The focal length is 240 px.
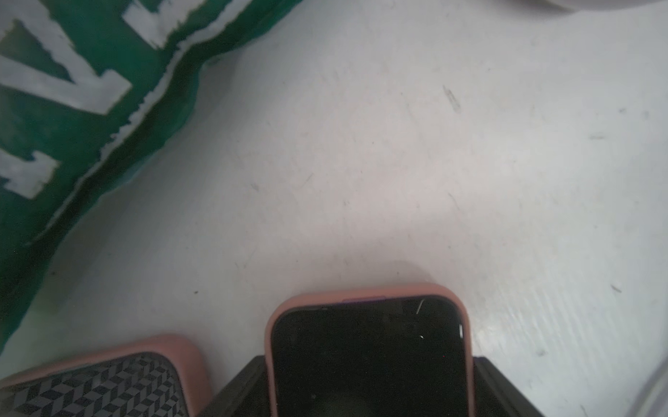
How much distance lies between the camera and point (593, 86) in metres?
0.094

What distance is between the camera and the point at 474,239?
0.305 ft

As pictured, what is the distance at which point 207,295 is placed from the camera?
0.313 feet

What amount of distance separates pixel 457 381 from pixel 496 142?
3.30 inches

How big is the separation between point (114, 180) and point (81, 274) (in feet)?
0.141

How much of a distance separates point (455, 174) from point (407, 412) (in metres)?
0.082

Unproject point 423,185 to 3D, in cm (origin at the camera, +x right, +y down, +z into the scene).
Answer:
(3.6, -0.8, 9.4)

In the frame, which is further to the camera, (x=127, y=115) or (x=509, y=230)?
(x=509, y=230)

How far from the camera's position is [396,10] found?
9.6cm

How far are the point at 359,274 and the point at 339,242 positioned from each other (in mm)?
14

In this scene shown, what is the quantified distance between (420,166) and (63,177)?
0.358 ft

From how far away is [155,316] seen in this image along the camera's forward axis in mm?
95

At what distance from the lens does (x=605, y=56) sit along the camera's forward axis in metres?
0.094

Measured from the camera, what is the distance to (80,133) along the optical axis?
67 mm

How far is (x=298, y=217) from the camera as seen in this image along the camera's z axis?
0.312 feet

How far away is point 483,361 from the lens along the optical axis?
7.7cm

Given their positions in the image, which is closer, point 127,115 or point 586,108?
point 127,115

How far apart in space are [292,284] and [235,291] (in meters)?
0.022

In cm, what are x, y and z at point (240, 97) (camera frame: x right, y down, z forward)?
(-3.5, -4.0, 9.7)

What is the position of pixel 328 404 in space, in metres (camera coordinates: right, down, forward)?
(-0.002, 0.062, 0.080)
